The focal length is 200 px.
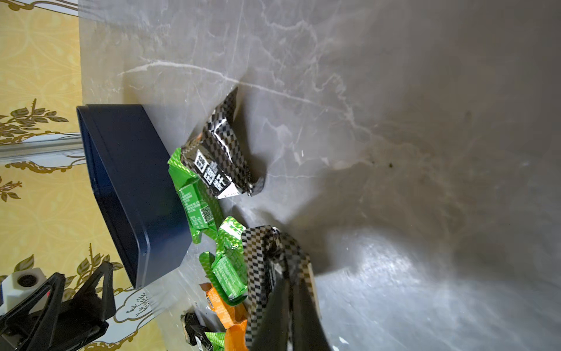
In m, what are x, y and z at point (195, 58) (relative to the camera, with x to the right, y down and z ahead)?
(-0.076, -0.093, 0.167)

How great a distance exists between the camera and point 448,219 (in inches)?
3.19

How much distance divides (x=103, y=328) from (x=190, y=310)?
12.4cm

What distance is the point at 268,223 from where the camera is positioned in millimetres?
155

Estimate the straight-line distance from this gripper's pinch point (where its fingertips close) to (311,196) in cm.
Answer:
5.0

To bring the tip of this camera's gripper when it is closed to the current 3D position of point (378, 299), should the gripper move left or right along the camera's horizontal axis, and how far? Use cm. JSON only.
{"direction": "right", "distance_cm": 5.2}

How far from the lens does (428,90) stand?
0.248 ft

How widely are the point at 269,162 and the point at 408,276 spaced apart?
9.9 cm

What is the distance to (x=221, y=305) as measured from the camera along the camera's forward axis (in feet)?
0.682

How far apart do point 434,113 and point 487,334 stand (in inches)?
3.47

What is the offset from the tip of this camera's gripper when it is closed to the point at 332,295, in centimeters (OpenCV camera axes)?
(3.0, 2.3, 3.5)

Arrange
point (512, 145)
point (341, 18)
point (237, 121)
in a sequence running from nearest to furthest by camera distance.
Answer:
1. point (512, 145)
2. point (341, 18)
3. point (237, 121)

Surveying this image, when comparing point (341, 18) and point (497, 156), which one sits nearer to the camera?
point (497, 156)

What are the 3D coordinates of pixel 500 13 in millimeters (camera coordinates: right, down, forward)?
(66, -47, 61)

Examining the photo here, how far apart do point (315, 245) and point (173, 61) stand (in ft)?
0.668

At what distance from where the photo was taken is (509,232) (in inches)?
2.77

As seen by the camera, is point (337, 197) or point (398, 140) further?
point (337, 197)

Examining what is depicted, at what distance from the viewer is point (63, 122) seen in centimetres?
59.8

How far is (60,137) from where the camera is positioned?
64.5cm

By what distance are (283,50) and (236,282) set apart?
0.570 feet

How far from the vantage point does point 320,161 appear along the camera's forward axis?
11.3 cm

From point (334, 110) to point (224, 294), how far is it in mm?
198

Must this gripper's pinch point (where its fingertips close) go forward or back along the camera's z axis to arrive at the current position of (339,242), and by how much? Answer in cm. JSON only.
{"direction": "forward", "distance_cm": 2.2}

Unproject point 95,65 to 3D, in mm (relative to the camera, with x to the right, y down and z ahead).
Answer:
(-365, -198, 378)

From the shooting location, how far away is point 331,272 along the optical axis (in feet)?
0.413

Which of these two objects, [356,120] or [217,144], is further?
[217,144]

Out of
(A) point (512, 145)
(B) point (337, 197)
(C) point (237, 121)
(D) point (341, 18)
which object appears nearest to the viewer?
(A) point (512, 145)
